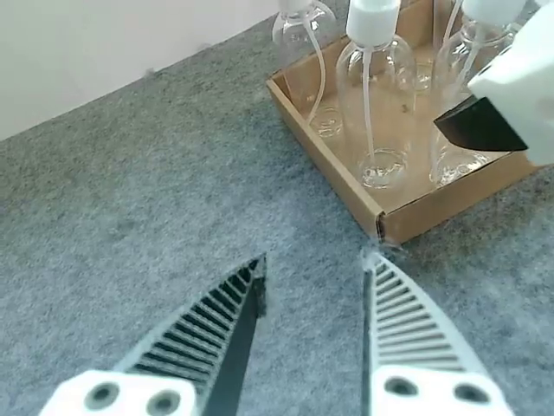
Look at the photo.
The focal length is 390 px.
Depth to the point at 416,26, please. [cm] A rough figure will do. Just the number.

31

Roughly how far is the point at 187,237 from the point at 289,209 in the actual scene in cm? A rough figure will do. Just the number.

8

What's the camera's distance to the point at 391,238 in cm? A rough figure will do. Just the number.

22

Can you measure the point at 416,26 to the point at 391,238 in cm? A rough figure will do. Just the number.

19

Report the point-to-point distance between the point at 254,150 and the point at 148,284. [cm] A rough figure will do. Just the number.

13

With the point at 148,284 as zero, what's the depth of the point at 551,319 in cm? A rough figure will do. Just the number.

-8

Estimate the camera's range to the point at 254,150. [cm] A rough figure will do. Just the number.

32

